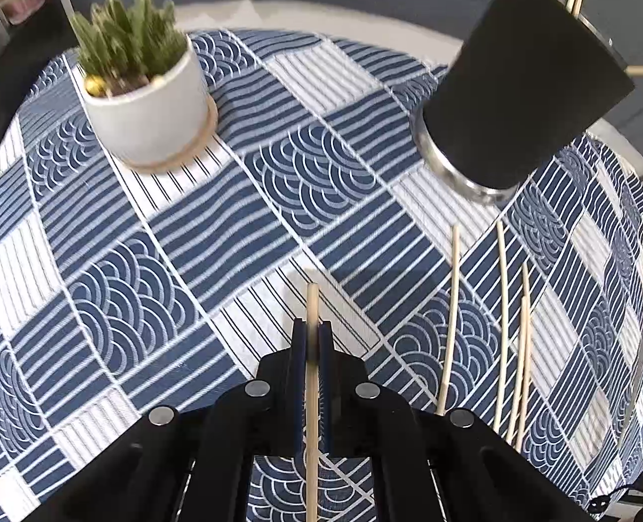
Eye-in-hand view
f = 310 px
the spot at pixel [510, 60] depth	4.8 in.
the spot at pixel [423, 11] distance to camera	10.1 in.
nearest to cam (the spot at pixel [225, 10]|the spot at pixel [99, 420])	The spot at pixel [99, 420].
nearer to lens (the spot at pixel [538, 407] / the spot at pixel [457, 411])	The spot at pixel [457, 411].
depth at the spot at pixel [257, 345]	6.5 in.
